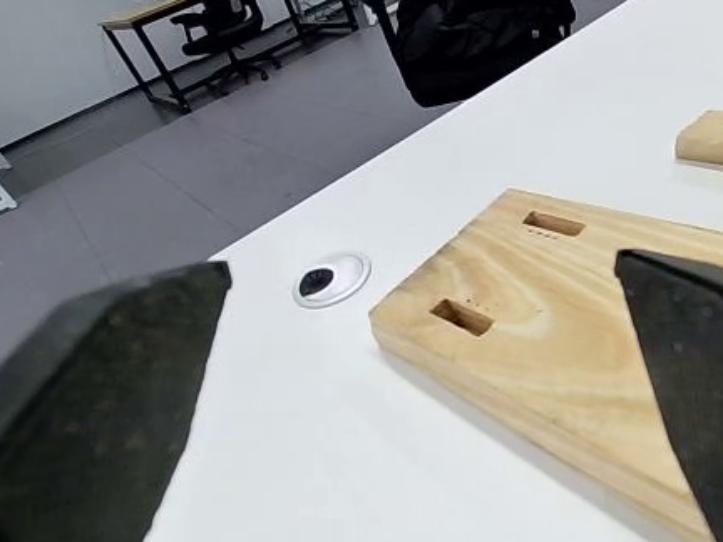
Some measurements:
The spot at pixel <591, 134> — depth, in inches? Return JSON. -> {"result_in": 18}
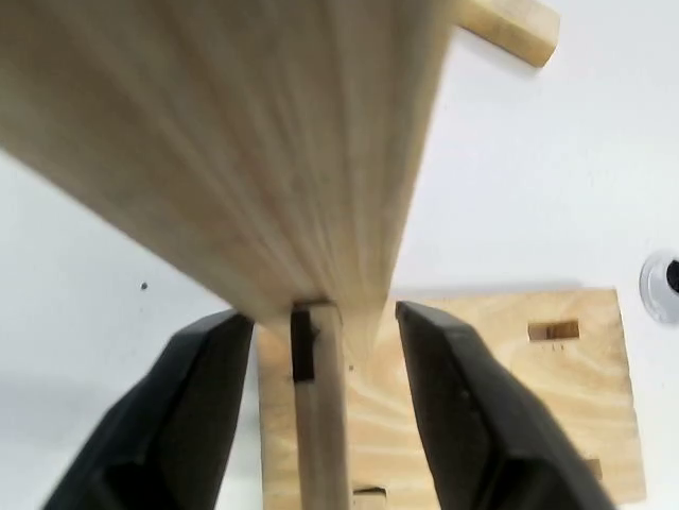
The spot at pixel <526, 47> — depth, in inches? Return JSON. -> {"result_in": 10}
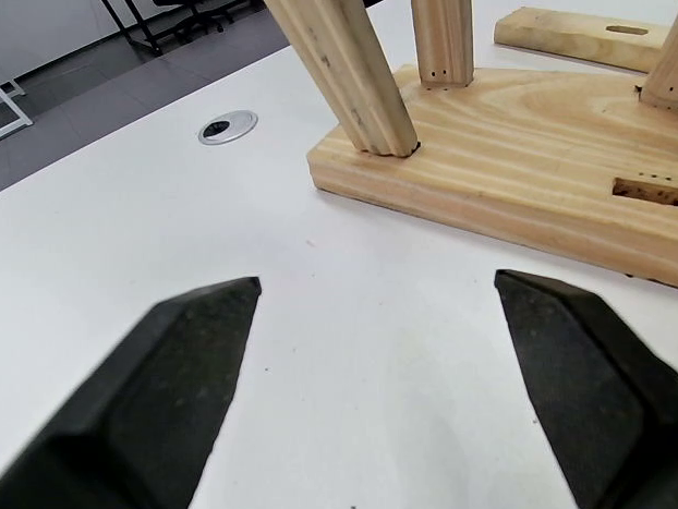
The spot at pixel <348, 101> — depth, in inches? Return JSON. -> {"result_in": 7}
